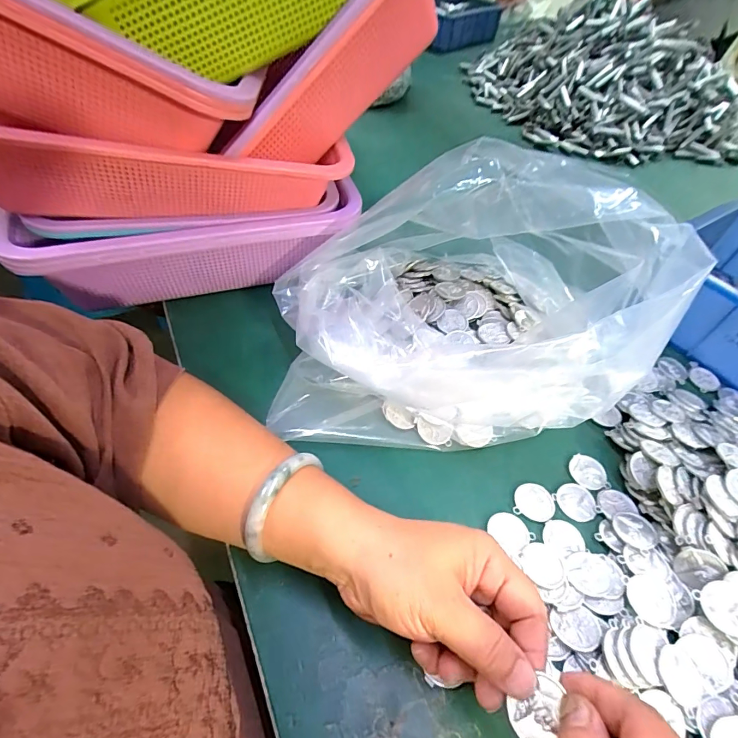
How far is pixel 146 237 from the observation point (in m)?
0.335

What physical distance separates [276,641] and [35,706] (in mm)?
138

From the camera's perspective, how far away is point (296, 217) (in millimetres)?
377

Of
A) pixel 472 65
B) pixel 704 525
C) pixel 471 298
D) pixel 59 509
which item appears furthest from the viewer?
pixel 472 65

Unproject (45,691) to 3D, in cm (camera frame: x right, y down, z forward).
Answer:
(-10.6, 10.6, 13.8)

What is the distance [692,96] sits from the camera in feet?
2.470

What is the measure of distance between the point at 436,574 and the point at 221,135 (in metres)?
0.312

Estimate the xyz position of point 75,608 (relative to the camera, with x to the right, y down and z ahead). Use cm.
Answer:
(-10.9, 8.9, 15.6)

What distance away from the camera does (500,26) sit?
1237 millimetres

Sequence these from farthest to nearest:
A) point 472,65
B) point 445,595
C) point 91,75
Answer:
point 472,65 → point 91,75 → point 445,595

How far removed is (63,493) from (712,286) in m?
0.513

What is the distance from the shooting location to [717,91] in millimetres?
755

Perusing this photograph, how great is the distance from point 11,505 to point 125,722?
0.090 meters

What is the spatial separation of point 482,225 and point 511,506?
223mm

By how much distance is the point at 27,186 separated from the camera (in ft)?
0.979

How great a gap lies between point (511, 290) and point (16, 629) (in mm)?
453

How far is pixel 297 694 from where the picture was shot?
236mm

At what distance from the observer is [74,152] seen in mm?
275

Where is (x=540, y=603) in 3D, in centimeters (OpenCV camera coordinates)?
(8.7, 11.8, 21.3)

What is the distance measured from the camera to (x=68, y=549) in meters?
0.166

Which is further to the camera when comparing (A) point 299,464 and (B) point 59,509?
(A) point 299,464

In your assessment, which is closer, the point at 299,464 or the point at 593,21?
the point at 299,464

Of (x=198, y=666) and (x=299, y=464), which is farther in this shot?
(x=299, y=464)
